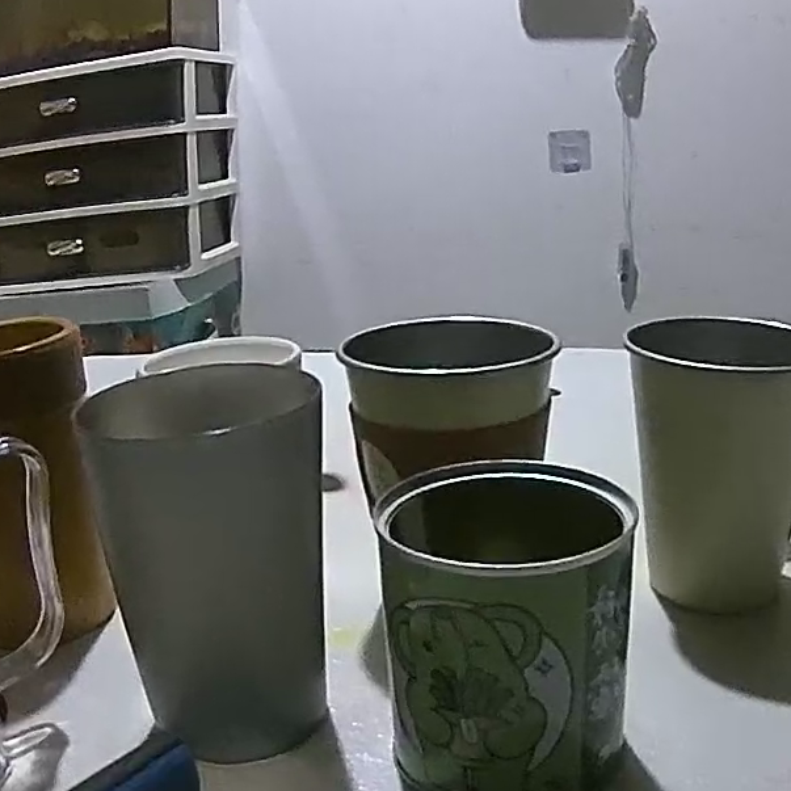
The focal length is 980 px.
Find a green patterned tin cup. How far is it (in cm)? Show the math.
Location: (534, 743)
Endpoints: (386, 638), (626, 638)
Size in pixels = 626 - 386 = 240 px
True size ≈ 6.5 cm
Distance from the camera = focal length · true size / size in pixels = 980 · 6.5 / 240 = 26.5 cm
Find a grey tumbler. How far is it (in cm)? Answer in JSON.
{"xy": [206, 458], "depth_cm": 24.3}
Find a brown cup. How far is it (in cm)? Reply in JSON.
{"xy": [16, 375], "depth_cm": 30.9}
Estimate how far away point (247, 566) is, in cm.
26.3
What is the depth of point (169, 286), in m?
1.076
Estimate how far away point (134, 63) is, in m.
0.999
